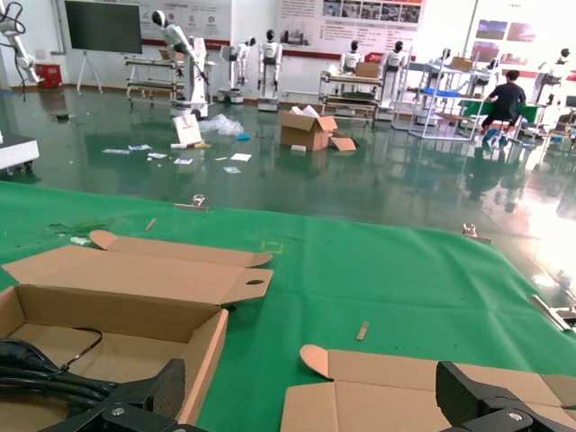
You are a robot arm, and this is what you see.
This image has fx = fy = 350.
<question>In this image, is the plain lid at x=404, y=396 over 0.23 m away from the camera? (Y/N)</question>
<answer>Y.</answer>
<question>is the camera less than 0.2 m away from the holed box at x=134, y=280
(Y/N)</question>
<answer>N.</answer>
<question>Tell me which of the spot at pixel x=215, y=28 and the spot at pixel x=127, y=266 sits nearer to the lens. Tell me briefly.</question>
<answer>The spot at pixel x=127, y=266, by the look of it.</answer>
